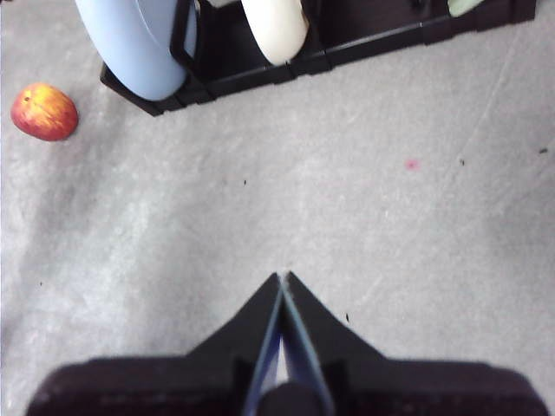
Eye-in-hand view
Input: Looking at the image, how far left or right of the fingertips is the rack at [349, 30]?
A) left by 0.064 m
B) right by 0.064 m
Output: B
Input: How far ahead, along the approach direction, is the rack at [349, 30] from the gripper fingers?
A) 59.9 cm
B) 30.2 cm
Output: B
